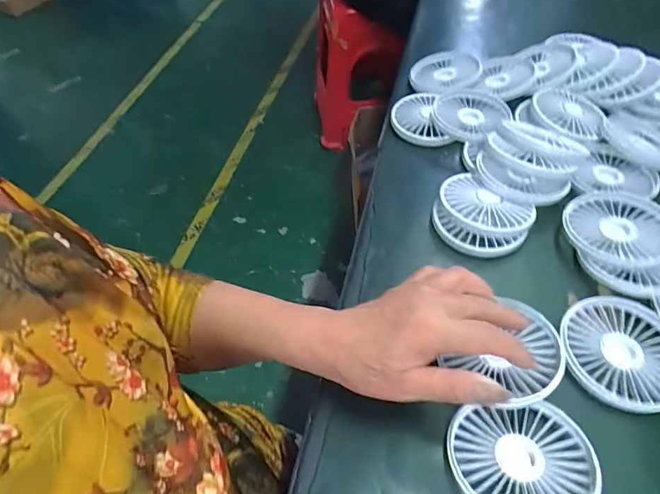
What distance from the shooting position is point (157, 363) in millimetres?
223

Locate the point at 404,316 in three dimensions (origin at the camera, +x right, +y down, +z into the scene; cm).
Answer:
(4.8, 4.5, 26.4)

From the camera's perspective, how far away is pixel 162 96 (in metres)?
1.528

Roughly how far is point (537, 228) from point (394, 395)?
238 millimetres

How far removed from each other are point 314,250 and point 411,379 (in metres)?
1.056

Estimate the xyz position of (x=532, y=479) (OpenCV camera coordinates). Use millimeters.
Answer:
(128, 147, 257)

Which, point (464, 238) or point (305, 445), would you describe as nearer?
point (305, 445)

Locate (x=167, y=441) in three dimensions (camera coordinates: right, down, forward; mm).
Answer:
(-79, 94, 199)

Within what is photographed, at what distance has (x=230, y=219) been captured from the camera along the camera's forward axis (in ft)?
4.412

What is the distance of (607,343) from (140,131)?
1.632 metres

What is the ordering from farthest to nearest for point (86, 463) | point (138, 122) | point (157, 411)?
point (138, 122) → point (157, 411) → point (86, 463)

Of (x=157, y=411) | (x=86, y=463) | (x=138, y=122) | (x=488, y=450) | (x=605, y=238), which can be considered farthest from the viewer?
(x=138, y=122)

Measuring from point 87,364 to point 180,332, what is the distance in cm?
13.7

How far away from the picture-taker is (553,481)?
25.5 centimetres

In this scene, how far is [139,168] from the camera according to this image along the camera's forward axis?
1.573 m

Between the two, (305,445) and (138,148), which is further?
(138,148)

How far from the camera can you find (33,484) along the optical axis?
5.72 inches

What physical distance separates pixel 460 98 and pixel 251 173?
1.111 meters

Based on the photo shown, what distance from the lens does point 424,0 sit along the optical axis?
79.2 cm

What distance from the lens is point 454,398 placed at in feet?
0.830

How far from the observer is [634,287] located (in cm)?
33.7

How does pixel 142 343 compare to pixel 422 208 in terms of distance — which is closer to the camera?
pixel 142 343

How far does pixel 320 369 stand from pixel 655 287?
0.276 m
